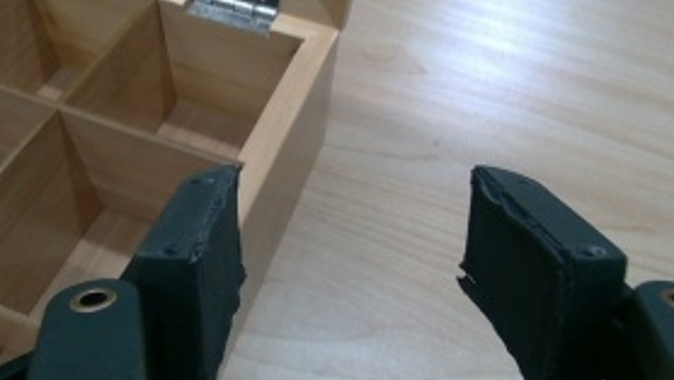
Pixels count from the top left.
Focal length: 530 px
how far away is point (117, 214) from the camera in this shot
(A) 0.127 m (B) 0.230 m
(B) 0.230 m
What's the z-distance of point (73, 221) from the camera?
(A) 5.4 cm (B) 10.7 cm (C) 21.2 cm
(C) 21.2 cm
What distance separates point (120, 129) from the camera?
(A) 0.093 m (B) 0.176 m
(B) 0.176 m
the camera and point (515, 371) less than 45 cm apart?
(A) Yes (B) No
(A) Yes
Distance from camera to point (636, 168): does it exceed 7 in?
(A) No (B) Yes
(B) Yes
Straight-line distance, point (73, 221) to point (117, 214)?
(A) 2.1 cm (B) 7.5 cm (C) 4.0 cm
(A) 2.1 cm
